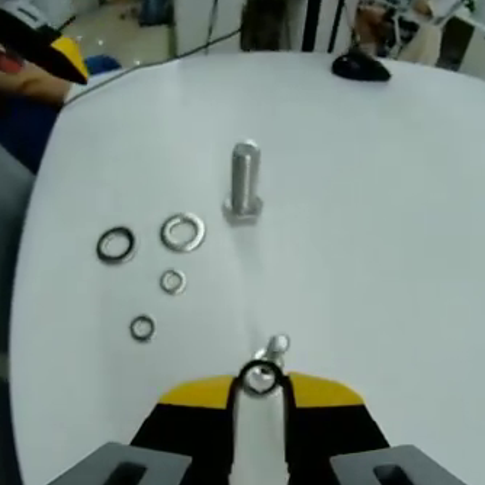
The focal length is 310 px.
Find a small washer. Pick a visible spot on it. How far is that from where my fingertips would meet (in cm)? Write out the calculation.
Where the fingertips would meet: pixel (256, 382), depth ~ 12.5 cm
Small washer: pixel (182, 219), depth ~ 24.9 cm
Forward = object depth - fingertip depth = 24.9 - 12.5 = 12.4 cm
Right of the fingertips ~ -5.7 cm
Down from the fingertips ~ -8.0 cm
Straight-line distance = sqrt(forward**2 + right**2 + down**2) = sqrt(12.4**2 + (-5.7)**2 + (-8.0)**2) = 15.8 cm
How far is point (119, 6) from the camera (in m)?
3.462
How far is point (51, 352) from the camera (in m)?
0.179
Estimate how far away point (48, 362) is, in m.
0.175
